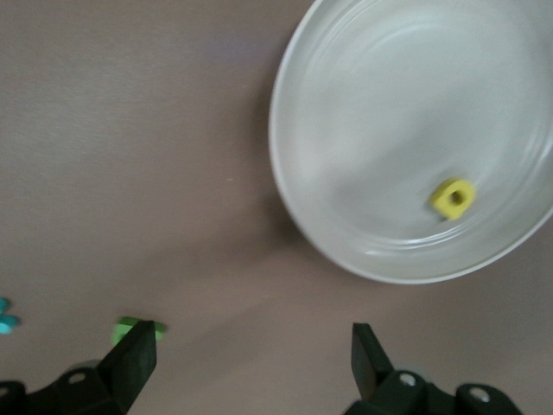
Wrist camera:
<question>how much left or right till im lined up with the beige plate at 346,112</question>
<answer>5.2cm to the right</answer>
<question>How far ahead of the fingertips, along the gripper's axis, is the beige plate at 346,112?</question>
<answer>5.2cm</answer>
